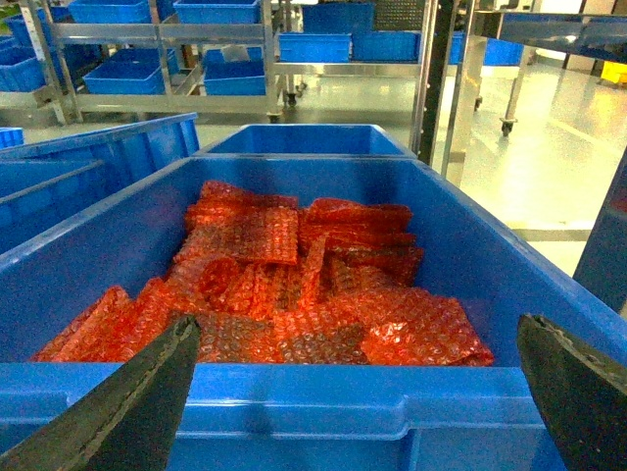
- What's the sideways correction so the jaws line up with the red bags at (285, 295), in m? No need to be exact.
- Left 0.05 meters.
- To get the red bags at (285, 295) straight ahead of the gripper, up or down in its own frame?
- Down.
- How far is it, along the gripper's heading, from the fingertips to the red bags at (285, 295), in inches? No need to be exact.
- Around 9 inches.
